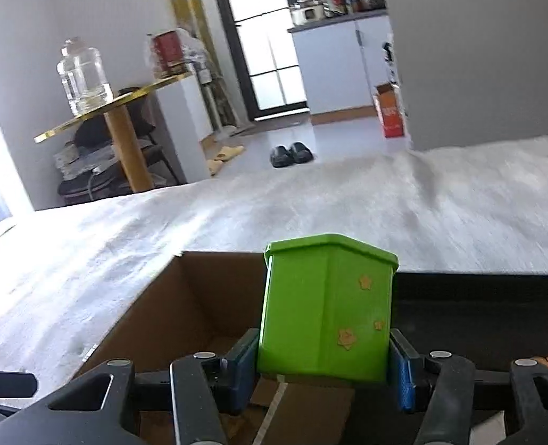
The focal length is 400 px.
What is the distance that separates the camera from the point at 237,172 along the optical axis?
237.1cm

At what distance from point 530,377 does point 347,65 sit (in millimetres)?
2771

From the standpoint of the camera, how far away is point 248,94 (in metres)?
3.38

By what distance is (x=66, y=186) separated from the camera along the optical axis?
1628 mm

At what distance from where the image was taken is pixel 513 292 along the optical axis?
11.09 inches

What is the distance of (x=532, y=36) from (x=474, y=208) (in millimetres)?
1208

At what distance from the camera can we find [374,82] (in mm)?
2561

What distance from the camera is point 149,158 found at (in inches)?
69.93

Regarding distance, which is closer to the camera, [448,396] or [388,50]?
[448,396]

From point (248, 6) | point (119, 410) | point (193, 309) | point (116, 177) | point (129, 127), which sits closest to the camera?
point (119, 410)

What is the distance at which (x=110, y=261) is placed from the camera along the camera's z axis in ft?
2.06

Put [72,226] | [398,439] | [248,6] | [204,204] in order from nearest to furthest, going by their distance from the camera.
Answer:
[398,439], [204,204], [72,226], [248,6]

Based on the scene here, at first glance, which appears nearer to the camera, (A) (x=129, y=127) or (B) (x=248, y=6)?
(A) (x=129, y=127)

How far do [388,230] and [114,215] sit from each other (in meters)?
0.63

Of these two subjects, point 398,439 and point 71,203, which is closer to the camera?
point 398,439

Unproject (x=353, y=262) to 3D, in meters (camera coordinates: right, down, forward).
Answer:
(0.024, 0.012, 0.118)

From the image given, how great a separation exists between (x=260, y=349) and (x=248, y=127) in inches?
132.34

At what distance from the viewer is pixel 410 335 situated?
0.987ft

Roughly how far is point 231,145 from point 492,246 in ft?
9.00

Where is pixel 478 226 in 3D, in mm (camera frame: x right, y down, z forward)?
(236, 3, 417)

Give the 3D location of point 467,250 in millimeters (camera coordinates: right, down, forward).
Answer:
(206, 28, 387)

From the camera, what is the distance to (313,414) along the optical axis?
19.4 centimetres

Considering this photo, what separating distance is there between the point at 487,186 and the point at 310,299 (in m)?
0.47
